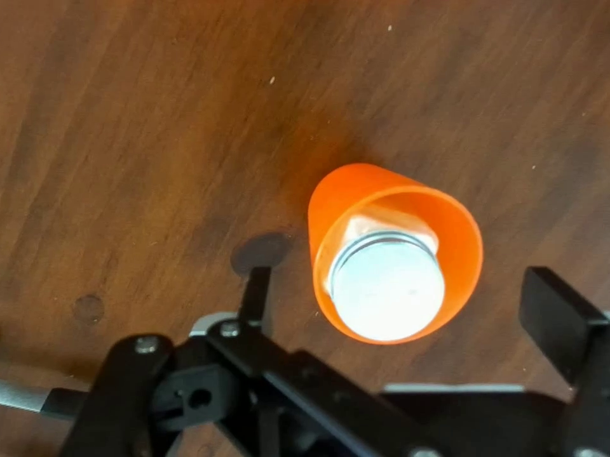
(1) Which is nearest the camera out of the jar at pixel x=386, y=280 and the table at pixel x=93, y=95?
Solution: jar
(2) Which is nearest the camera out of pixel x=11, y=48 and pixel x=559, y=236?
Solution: pixel x=11, y=48
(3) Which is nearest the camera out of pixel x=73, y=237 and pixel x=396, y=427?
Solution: pixel x=396, y=427
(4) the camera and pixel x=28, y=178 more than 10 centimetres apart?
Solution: Yes.
